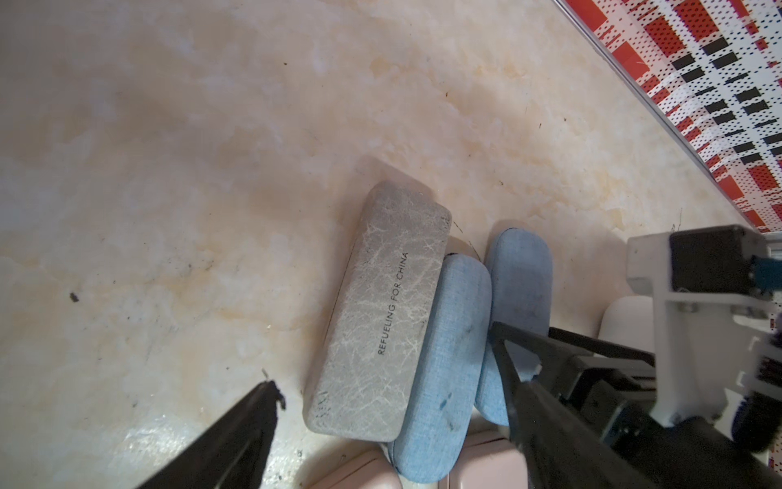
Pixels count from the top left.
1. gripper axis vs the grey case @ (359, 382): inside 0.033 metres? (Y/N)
N
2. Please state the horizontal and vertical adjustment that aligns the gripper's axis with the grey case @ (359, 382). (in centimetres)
2.1 centimetres left; 6.5 centimetres down
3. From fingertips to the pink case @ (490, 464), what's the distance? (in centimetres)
17.9 centimetres
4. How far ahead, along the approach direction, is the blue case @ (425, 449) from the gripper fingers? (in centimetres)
4.6 centimetres
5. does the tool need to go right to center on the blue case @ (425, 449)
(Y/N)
Y
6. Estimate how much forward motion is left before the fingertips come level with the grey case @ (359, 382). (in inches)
2.2 inches
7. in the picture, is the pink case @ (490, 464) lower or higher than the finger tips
lower
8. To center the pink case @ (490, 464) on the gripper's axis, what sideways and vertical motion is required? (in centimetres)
7.6 centimetres right; 15.3 centimetres down
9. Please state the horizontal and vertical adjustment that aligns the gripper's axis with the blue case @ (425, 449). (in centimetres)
2.2 centimetres right; 11.7 centimetres down
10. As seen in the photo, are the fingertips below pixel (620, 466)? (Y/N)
N
